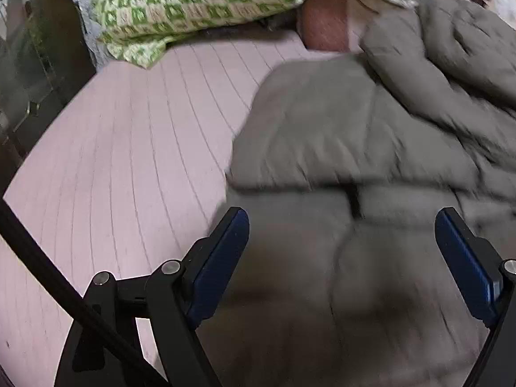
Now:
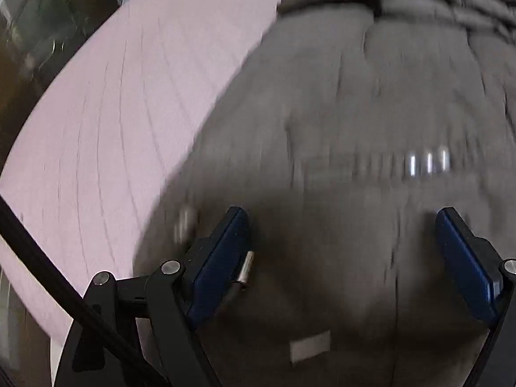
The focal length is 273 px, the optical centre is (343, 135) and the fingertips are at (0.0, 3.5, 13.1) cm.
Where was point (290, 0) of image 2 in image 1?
[239, 181]
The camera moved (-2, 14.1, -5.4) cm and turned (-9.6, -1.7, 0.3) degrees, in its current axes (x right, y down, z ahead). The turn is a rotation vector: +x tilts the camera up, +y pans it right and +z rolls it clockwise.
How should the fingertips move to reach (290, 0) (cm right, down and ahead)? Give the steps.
In image 1: (239, 181)
Lens distortion: too large to triangulate
Estimated depth ≈ 25.5 cm
Right of the camera ≈ -5.5 cm
Down from the camera ≈ -14.0 cm
Offset = (right, down, depth) - fingertips = (-5.5, -14.0, 25.5) - (0.0, 3.5, 13.1) = (-5.5, -17.5, 12.4) cm
Between the fingers? no
